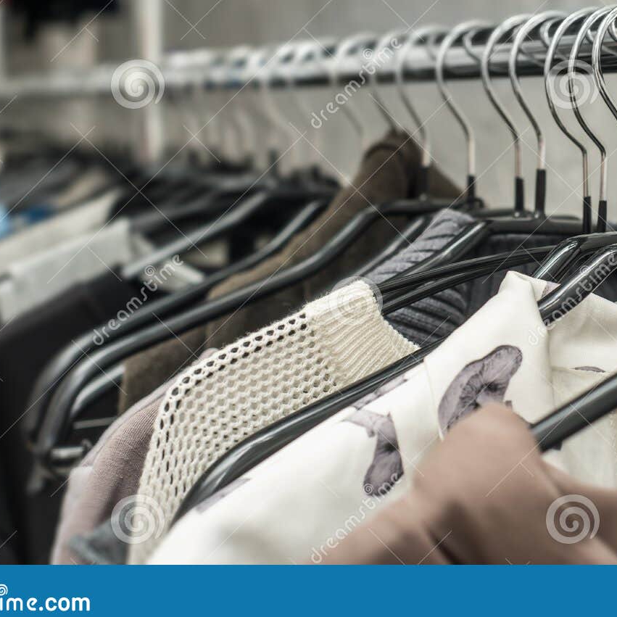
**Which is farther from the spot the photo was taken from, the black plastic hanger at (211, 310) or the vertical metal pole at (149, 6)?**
It would be the vertical metal pole.

